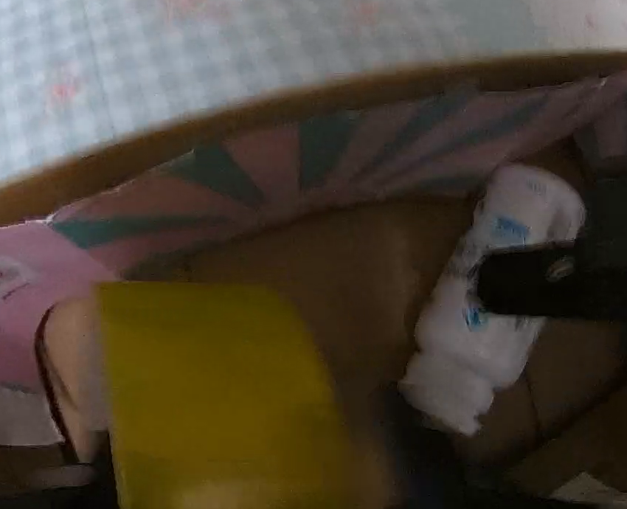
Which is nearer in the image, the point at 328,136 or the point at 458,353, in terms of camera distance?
the point at 328,136

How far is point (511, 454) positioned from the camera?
0.618 ft

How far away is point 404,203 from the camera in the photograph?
0.658 ft

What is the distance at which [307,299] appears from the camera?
0.19 meters

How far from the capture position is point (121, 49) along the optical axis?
0.695 ft

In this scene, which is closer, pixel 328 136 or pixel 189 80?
pixel 328 136

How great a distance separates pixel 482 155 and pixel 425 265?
0.181 feet

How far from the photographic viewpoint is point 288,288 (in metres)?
0.19

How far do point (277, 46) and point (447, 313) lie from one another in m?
0.16

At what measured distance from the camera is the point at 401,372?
0.19m

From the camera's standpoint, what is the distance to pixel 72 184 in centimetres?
9.4

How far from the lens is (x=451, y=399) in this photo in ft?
0.55

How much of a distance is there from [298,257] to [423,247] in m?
0.06

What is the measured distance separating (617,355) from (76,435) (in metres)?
0.28

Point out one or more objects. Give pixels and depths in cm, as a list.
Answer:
- white bottle [465, 342]: 16.7 cm
- cardboard box [207, 128]: 9.7 cm

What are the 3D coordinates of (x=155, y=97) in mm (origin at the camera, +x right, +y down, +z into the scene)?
(-78, -81, 210)

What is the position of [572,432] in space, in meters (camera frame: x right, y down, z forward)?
(0.133, 0.086, 0.190)

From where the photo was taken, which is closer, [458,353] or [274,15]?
[458,353]
